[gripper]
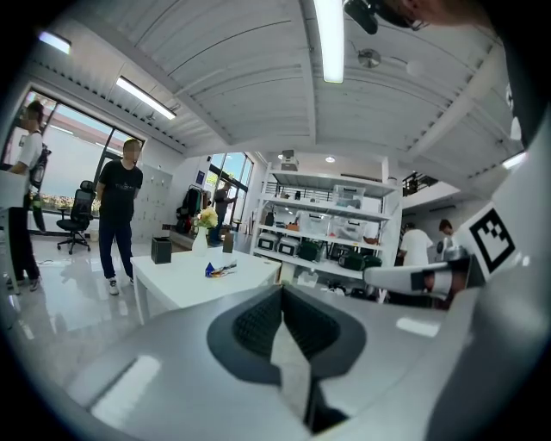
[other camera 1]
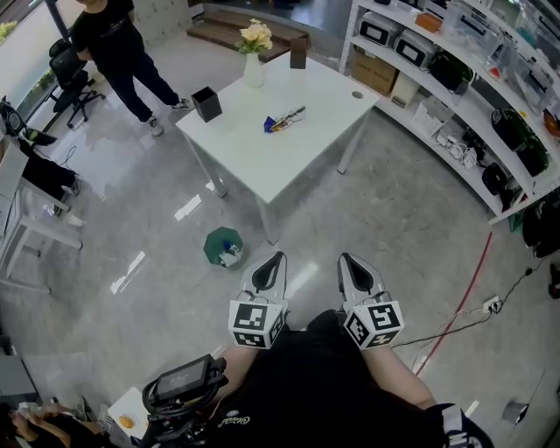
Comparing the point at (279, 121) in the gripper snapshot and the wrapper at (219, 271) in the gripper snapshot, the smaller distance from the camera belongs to the wrapper at (219, 271) in the gripper snapshot.
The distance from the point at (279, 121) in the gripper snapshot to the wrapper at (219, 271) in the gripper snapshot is 8.3 feet.
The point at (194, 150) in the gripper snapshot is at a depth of 10.1 feet.
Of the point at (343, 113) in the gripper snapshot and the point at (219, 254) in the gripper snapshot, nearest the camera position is the point at (219, 254) in the gripper snapshot.
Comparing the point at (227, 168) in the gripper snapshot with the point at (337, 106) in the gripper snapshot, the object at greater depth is the point at (227, 168) in the gripper snapshot.
